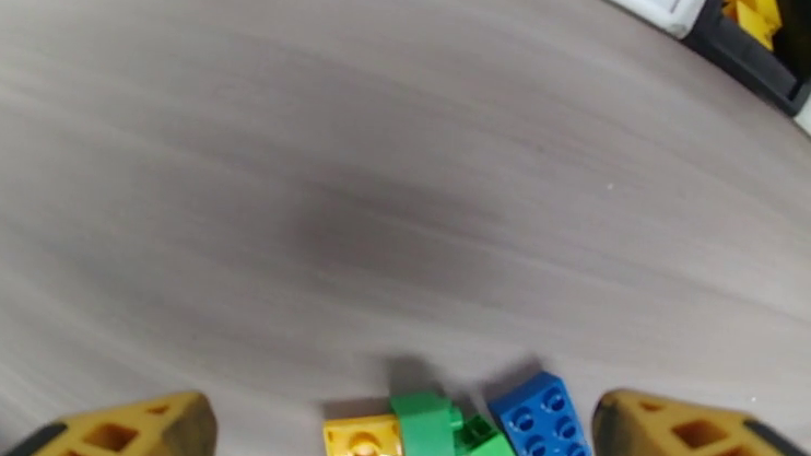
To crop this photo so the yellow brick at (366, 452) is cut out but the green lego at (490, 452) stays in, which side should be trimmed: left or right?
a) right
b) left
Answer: b
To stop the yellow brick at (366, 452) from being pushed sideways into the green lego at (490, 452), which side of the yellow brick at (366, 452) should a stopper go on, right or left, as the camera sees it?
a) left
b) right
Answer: b
